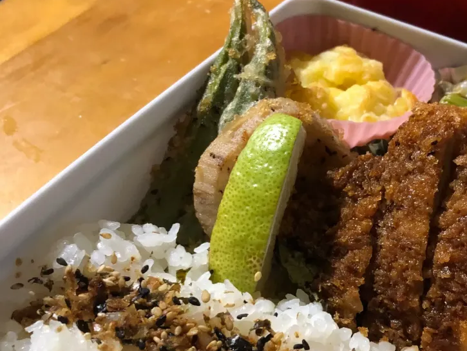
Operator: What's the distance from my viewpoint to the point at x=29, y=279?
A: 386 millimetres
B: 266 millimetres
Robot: B
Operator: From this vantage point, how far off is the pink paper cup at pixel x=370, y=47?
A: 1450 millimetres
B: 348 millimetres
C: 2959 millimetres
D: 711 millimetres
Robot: B
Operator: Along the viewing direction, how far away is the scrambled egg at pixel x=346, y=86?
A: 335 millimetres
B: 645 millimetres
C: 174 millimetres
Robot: A
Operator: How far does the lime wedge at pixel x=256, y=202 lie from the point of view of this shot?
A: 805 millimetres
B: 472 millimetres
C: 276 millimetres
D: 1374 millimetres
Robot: C
